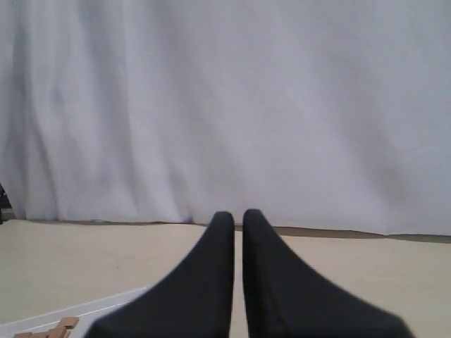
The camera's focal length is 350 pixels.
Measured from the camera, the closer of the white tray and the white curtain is the white tray.
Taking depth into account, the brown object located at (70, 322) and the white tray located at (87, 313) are three centimetres apart.
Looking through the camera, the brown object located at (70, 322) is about fifty-two centimetres away.
